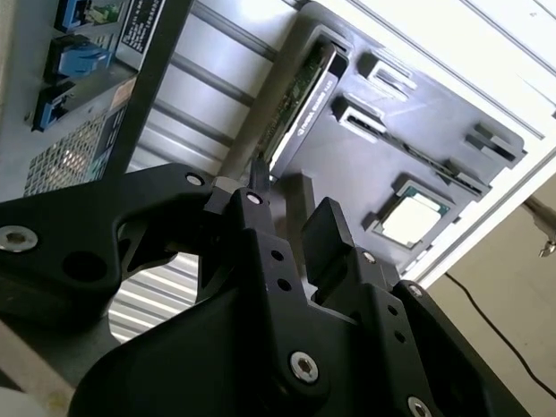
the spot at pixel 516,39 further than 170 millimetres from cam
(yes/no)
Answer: Yes.
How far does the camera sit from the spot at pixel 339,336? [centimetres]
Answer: 8.1 centimetres.
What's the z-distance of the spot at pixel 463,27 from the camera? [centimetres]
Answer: 25.4 centimetres.
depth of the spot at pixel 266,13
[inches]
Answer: 9.8 inches.
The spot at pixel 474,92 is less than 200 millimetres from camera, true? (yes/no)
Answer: No.
